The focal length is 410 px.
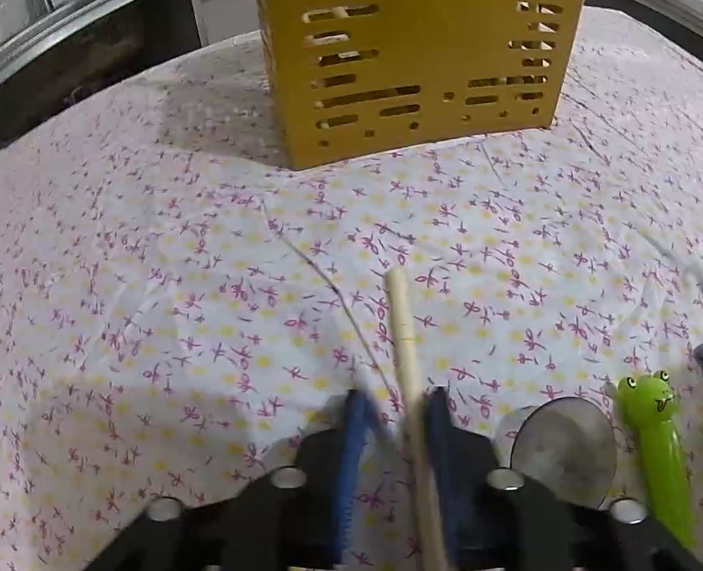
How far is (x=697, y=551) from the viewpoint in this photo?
79 millimetres

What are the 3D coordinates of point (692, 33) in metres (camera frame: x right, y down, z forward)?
(0.950, -0.762, 0.686)

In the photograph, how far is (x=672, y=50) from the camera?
0.314 m

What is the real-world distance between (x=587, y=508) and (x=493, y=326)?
7.9 centimetres

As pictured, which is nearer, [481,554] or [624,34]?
[481,554]

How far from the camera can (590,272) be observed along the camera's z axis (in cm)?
14.7

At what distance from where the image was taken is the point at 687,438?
0.341 feet

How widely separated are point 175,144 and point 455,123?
15.3cm

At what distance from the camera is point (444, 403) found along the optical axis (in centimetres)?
10.8

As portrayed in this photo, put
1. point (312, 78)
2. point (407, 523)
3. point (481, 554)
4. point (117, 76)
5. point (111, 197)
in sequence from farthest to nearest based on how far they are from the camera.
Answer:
point (117, 76) > point (111, 197) > point (312, 78) > point (407, 523) > point (481, 554)

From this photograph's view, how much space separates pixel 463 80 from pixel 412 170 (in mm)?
51

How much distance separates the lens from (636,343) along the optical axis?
0.419 feet

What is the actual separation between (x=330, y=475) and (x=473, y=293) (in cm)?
8.9

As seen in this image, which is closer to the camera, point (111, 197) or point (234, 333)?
point (234, 333)

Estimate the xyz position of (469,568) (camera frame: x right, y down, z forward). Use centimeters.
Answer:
(2.1, 5.4, 6.2)

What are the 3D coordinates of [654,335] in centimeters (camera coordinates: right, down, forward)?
(12.0, 1.9, 12.9)

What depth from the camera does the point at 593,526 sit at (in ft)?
0.197

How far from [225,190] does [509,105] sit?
5.90 inches

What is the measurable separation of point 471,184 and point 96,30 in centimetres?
86.1

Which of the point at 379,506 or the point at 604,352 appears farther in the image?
the point at 604,352

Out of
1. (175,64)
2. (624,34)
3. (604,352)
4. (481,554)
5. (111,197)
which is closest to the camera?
(481,554)

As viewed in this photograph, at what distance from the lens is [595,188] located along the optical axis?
0.174 metres

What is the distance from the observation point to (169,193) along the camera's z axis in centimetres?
18.4
